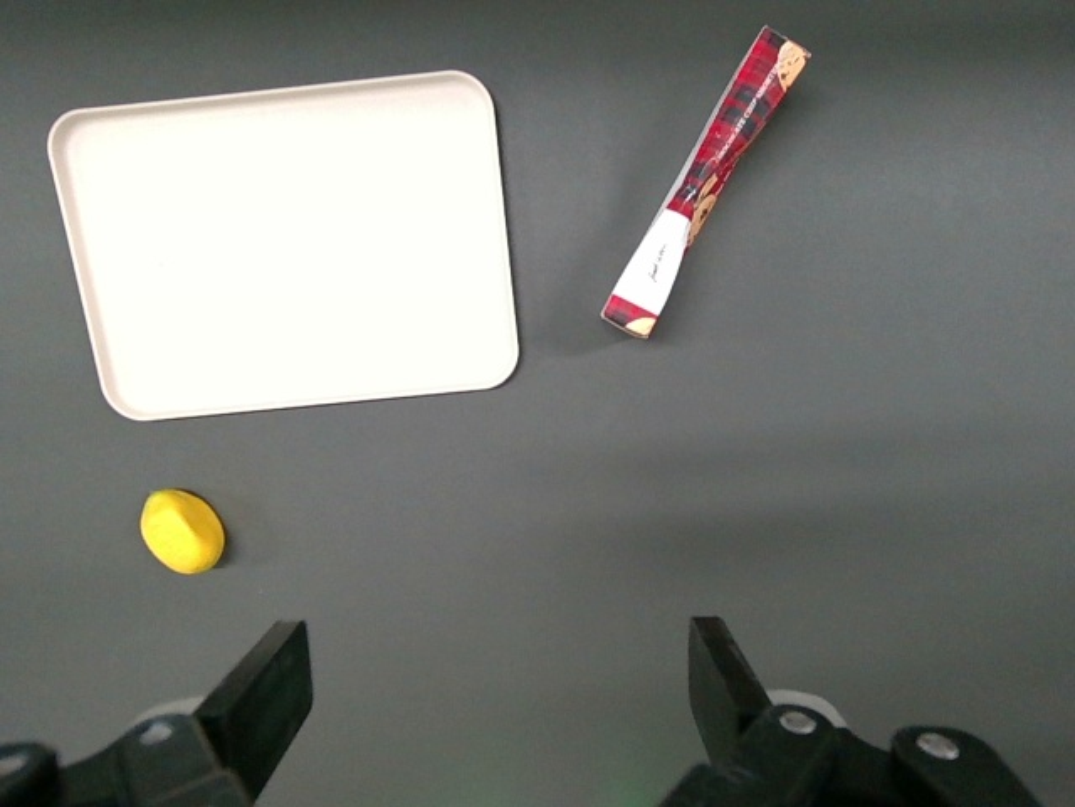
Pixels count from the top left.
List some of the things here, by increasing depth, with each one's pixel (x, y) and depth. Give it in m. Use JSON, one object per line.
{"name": "white rectangular tray", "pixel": [348, 241], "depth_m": 0.574}
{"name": "yellow lemon", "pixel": [180, 528], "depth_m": 0.593}

